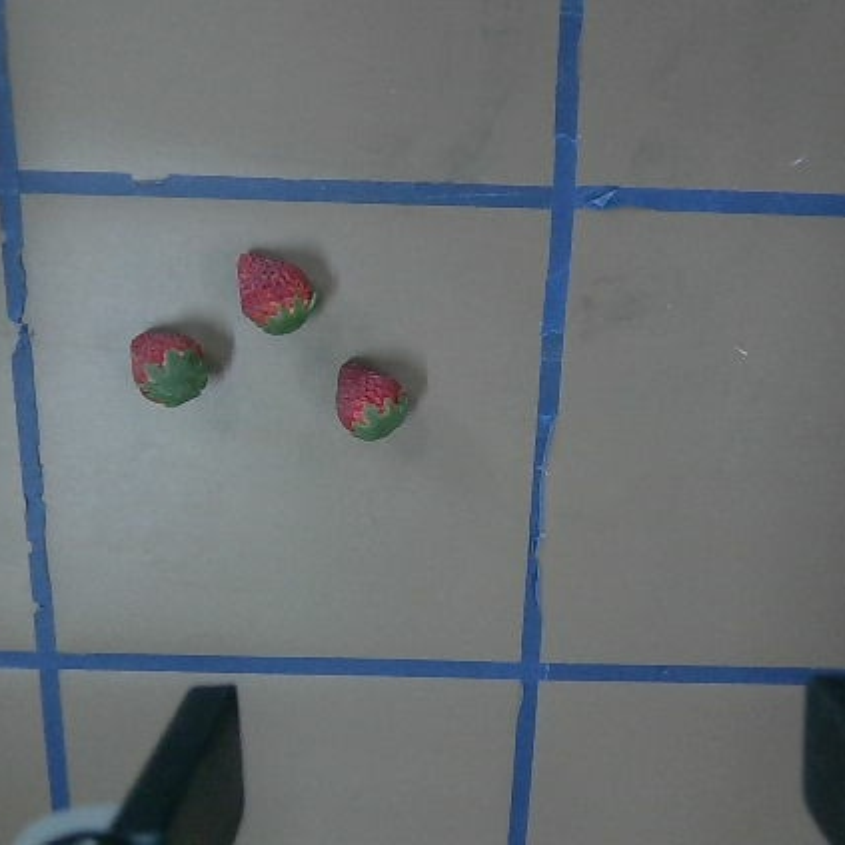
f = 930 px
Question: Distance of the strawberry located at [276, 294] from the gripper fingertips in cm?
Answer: I'd put it at 26.1 centimetres.

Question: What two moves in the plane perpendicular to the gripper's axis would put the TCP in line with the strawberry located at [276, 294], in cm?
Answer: The gripper should go 8.6 centimetres left and 6.5 centimetres up.

